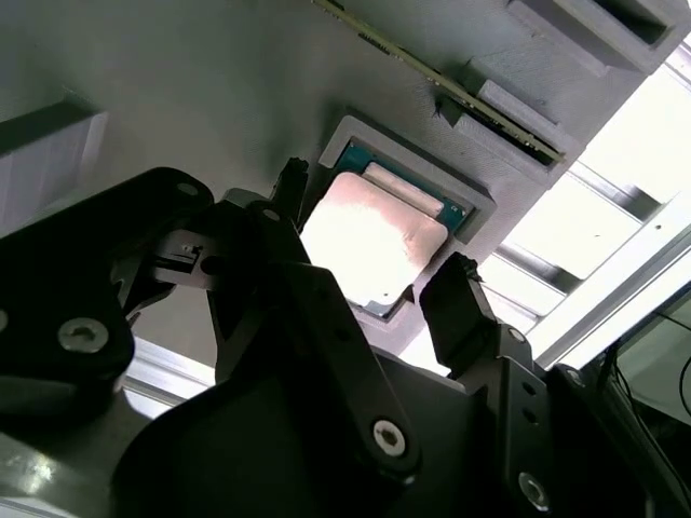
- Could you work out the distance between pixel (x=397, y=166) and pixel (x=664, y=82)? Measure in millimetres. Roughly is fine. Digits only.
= 89
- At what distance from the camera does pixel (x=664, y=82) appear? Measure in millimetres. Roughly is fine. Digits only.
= 135
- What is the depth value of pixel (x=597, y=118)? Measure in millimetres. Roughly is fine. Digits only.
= 135
